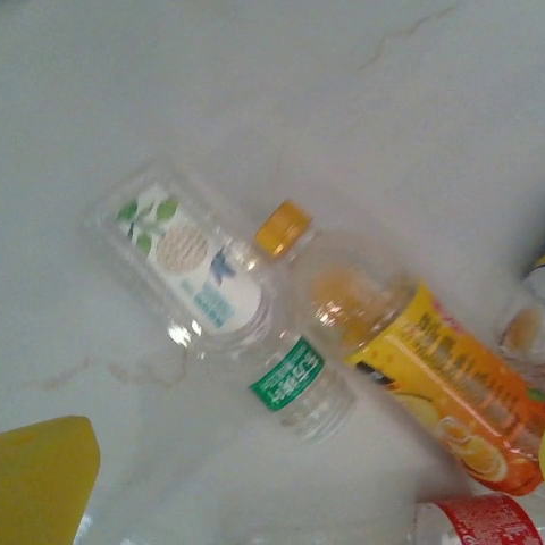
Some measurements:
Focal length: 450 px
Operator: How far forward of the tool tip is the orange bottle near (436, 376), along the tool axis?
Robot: about 11.3 centimeters
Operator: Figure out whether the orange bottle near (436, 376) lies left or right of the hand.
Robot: right
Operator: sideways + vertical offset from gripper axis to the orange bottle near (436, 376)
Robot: right by 6.1 centimeters; down by 7.4 centimeters
